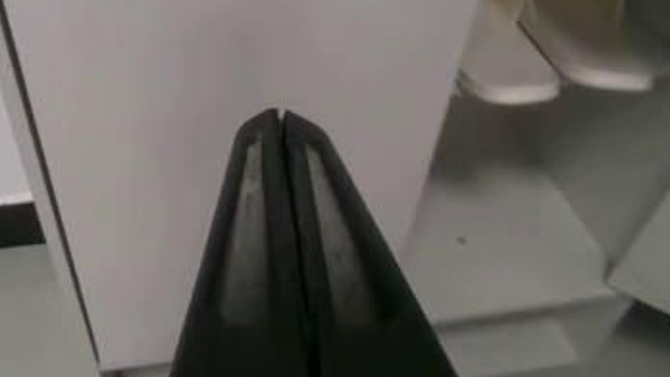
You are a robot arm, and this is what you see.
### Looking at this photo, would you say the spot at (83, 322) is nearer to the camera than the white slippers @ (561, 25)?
yes

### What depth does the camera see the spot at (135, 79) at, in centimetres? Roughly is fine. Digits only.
33

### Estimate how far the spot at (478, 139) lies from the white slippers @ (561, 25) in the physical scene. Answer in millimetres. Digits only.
270

